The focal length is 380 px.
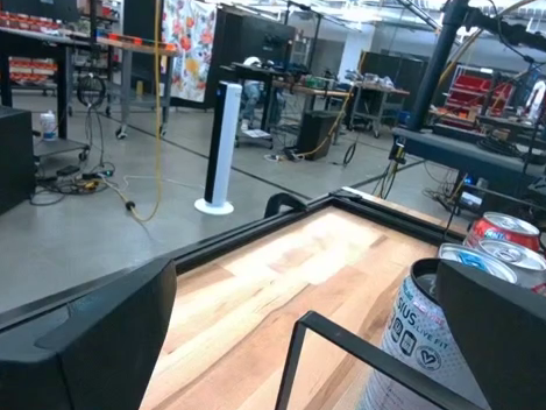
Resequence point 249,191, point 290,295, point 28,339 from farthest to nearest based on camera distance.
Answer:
point 249,191 → point 290,295 → point 28,339

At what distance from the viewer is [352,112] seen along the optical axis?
4.778 meters

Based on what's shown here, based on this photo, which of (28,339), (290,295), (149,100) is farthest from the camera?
(149,100)

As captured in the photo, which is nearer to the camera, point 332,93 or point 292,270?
point 292,270

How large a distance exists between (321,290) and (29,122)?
92.79 inches

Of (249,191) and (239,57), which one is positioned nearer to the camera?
(249,191)

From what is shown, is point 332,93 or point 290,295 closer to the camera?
point 290,295

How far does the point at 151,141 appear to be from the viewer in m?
3.836

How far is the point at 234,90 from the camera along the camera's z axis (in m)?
2.334

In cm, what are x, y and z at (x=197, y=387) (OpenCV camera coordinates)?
(-6.8, 16.5, 33.6)

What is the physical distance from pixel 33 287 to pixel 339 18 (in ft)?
14.923

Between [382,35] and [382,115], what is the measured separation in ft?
3.241

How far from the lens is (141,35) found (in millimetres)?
3594

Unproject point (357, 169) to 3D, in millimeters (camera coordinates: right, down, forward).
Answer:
(937, -390, 4168)

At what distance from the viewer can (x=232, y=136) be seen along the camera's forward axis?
2458 millimetres

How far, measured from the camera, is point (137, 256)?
1912 millimetres

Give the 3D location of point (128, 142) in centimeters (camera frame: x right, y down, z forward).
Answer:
(-140.0, -60.3, 365.4)

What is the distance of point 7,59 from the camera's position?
264.5 centimetres

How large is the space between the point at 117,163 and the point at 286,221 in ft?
9.046

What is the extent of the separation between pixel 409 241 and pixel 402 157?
0.633 metres

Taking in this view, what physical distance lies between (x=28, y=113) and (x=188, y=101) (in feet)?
9.088

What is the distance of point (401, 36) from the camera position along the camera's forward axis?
468.2 centimetres

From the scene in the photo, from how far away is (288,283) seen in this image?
52.5cm
